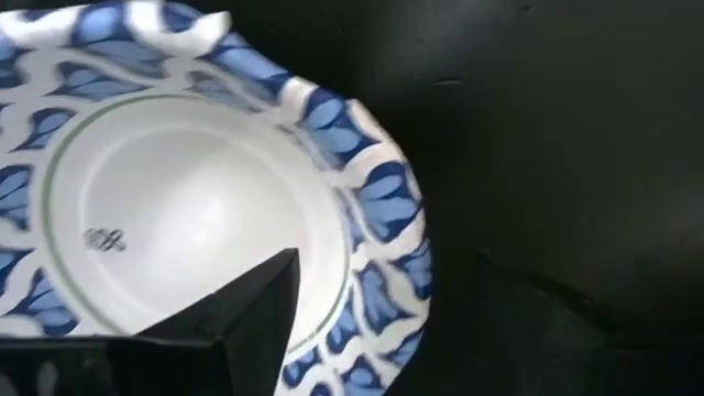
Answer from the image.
Is point <158, 48> farther from the camera than point <185, 131>, or is it the other way around?
=> point <185, 131>
Range to point <437, 278>?
=> around 17.8 centimeters
Work out how far point <94, 78> is from the camera's viewpoint.
=> around 11.7 centimeters
Please report the distance between the lens and point <464, 316>.
=> around 18.9 centimeters
Please tell me the depth of point <234, 118> as seen from the camera.
=> around 13.6 centimeters
Is point <671, 94> more distant from the camera than 35 centimeters? (yes/no)
=> no
Point <234, 118> to point <464, 316>, how far?
=> around 14.9 centimeters
